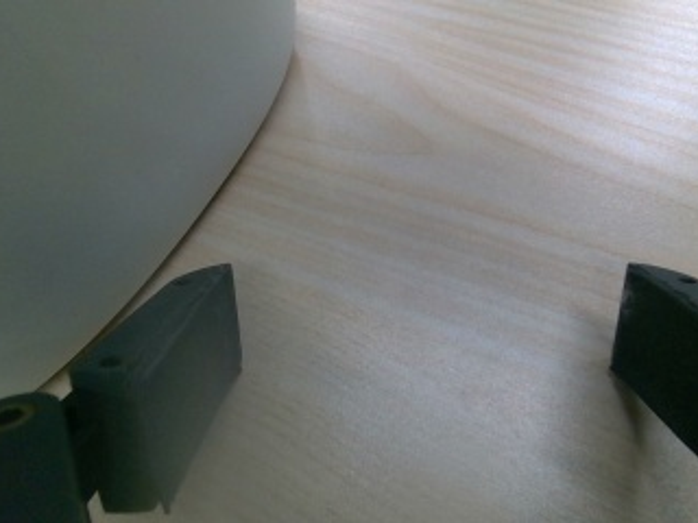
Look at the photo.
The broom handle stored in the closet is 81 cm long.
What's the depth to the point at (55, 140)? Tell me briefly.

Around 9.9 centimeters.

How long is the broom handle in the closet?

The broom handle in the closet is 81 cm long.

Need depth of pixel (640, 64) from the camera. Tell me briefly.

The camera is 15.4 centimeters from pixel (640, 64).

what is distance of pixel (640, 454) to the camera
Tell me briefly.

10.2 centimeters or so.

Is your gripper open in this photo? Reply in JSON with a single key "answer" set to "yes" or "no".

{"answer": "yes"}

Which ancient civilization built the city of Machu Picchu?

The Inca civilization built Machu Picchu.

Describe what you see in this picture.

Two dark gripper fingers are held apart over a pale wood-grain surface, with a large, smooth, light grey object with a curved edge at the upper left.

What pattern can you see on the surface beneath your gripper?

Pale wood grain

